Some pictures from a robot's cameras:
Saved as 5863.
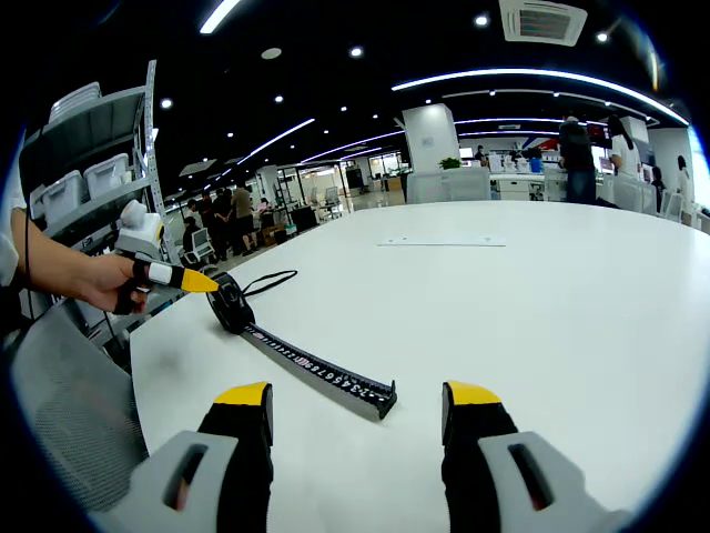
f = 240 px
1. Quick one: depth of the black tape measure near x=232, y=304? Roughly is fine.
about 297 mm
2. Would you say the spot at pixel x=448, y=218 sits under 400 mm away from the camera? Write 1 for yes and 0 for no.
0
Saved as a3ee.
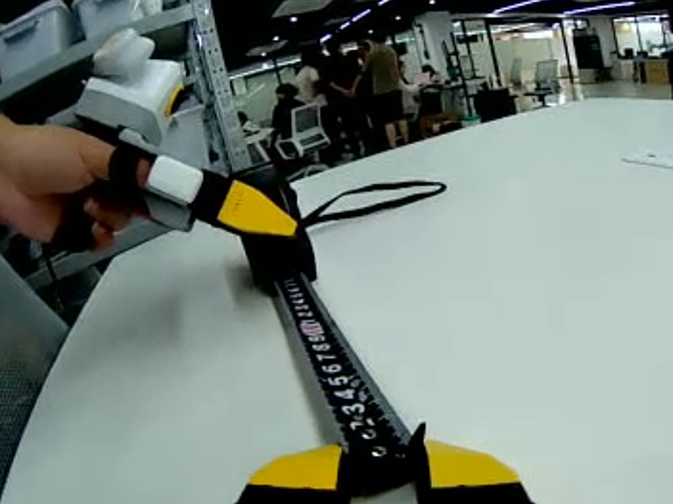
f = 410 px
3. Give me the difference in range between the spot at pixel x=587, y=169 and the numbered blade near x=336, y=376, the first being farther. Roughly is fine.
about 184 mm
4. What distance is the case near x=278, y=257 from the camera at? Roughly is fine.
about 269 mm
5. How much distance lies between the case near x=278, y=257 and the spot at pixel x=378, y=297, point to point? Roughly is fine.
about 75 mm
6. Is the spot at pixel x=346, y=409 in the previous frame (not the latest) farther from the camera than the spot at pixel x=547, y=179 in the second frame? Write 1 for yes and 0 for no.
0
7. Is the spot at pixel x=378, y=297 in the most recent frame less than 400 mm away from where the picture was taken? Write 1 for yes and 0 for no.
1
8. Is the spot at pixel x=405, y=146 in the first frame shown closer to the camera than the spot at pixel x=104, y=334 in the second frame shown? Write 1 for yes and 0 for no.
0
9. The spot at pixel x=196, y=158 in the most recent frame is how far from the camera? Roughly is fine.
about 1216 mm
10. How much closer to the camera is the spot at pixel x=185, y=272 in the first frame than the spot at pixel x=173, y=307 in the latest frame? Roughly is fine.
79 mm
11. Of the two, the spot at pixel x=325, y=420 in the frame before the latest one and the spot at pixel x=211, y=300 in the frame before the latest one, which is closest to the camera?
the spot at pixel x=325, y=420 in the frame before the latest one
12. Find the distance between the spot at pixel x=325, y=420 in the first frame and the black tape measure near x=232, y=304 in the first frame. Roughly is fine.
about 218 mm
